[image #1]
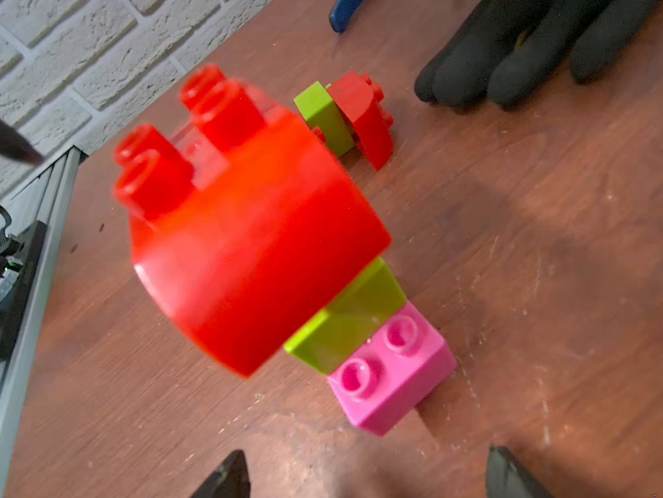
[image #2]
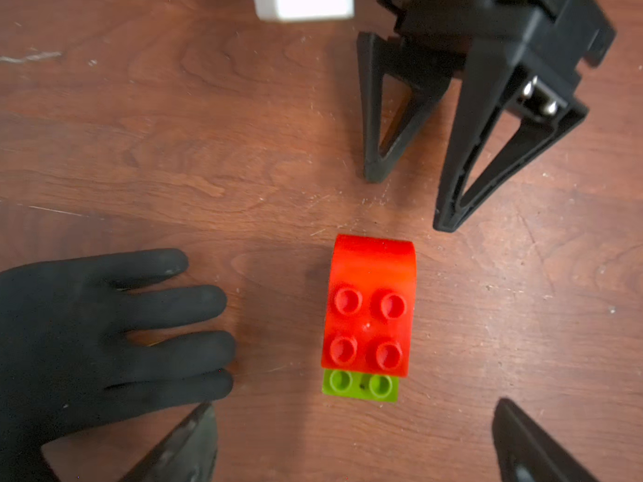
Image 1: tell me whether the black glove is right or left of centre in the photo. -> Right.
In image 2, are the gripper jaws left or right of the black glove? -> Right.
